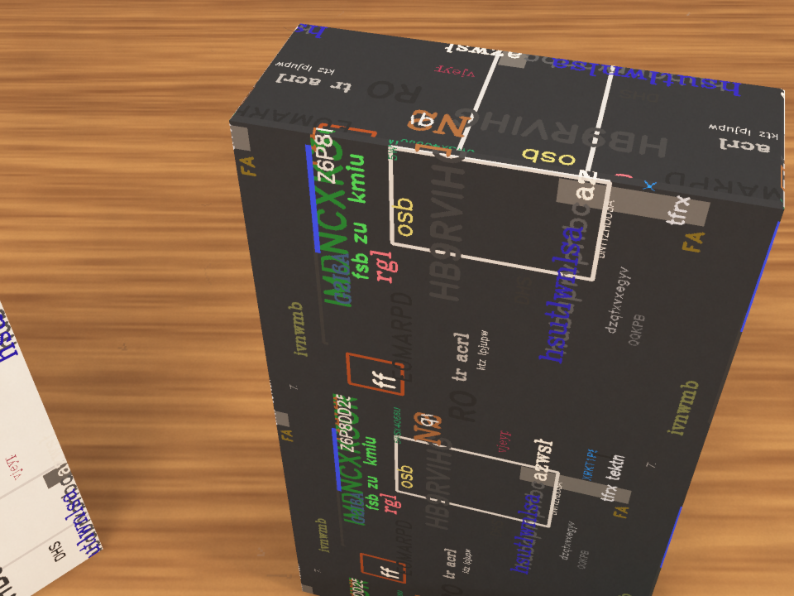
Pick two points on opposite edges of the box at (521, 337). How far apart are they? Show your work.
Real size ~ 9.3 cm
Edges: (257, 302), (729, 366)
Apparent size = sqrt((729 - 257)**2 + (366 - 302)**2) = 476 px
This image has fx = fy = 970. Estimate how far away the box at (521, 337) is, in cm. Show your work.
Depth = focal length * real size / apparent size = 970 * 9.3 / 476 = 19.0 cm
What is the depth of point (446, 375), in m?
0.20
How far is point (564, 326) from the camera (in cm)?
18.0
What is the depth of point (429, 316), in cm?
18.8
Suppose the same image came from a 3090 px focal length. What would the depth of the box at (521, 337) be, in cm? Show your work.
Depth = focal length * real size / apparent size = 3090 * 9.3 / 476 = 60.4 cm
